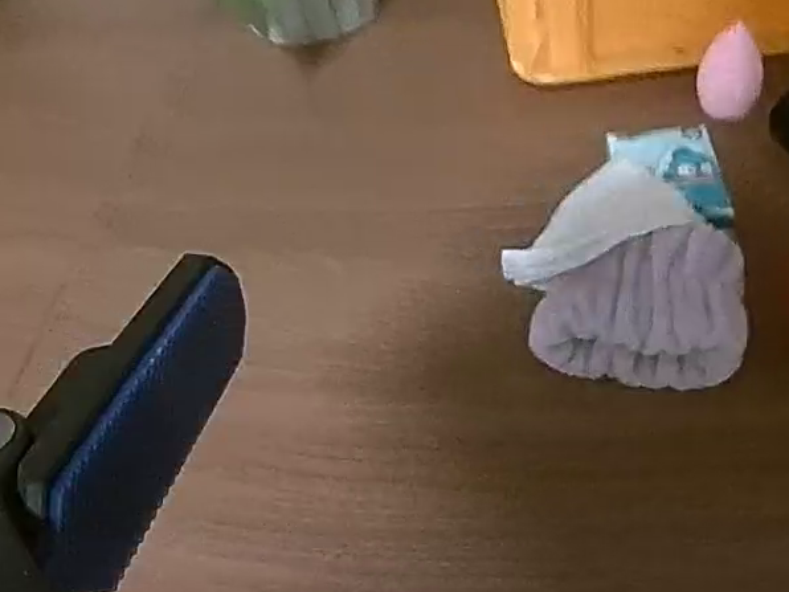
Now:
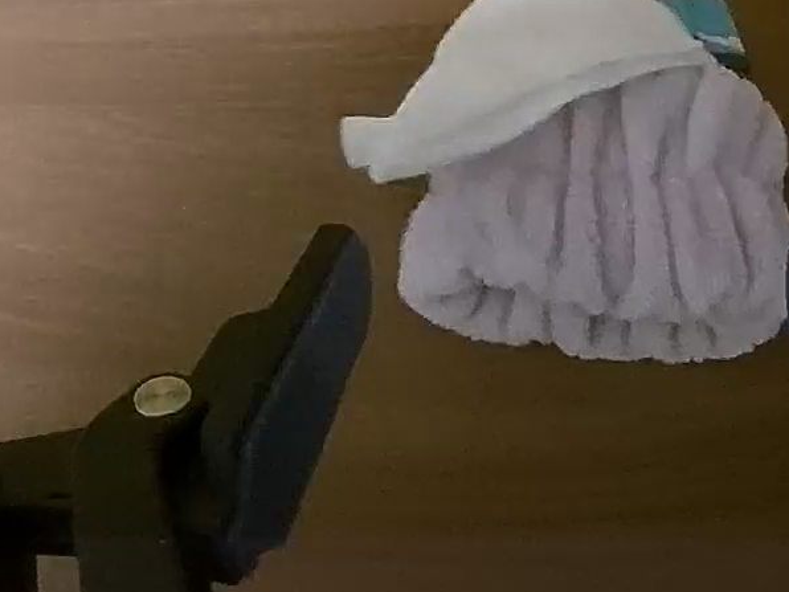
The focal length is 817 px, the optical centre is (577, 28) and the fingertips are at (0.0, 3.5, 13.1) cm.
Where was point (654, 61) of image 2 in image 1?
[669, 221]
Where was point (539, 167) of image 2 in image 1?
[605, 276]
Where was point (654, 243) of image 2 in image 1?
[662, 313]
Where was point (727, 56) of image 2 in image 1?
[718, 218]
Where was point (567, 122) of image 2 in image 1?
[621, 252]
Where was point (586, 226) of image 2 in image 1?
[629, 308]
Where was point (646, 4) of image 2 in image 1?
[669, 192]
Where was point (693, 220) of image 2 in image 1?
[683, 302]
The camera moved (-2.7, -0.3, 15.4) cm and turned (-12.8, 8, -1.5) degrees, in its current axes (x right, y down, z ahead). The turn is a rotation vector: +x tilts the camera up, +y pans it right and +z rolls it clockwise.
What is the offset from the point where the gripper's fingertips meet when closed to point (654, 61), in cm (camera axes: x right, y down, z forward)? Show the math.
Same point in image 1: (669, 221)
Lens distortion: small
With the camera's turn undone = (669, 221) rotated by (12.8, -8, 1.5) degrees = (551, 35)
Parallax in x = 551 − 654 = -103 px
Pixels from centre = 551 − 577 = -26 px
Depth = (focal length × move right − pixels from centre × move ahead) ÷ parallax = (817 × (-2.7) − (-26) × 15.4) ÷ (-103) = (-2205.9 − (-400.4)) ÷ (-103) = -1805.5 ÷ (-103) = 17.5 cm
Right of the camera = (x − centre x) × depth ÷ focal length = (654 − 577) × 17.5 ÷ 817 = 1.6 cm
Down from the camera = (y − centre y) × depth ÷ focal length = (61 − 28) × 17.5 ÷ 817 = 0.7 cm
Offset = (right, down, depth) − fingertips = (1.6, 0.7, 17.5) − (0.0, 3.5, 13.1) = (1.6, -2.8, 4.4) cm
Between the fingers? no
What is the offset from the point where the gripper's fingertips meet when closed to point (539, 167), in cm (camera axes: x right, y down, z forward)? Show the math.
Same point in image 1: (605, 276)
Lens distortion: too large to triangulate
Depth ≈ 16.7 cm
Right of the camera = (x − centre x) × depth ÷ focal length = (539 − 577) × 16.7 ÷ 817 = -0.8 cm
Down from the camera = (y − centre y) × depth ÷ focal length = (167 − 28) × 16.7 ÷ 817 = 2.8 cm
Offset = (right, down, depth) − fingertips = (-0.8, 2.8, 16.7) − (0.0, 3.5, 13.1) = (-0.8, -0.7, 3.6) cm
Between the fingers? no
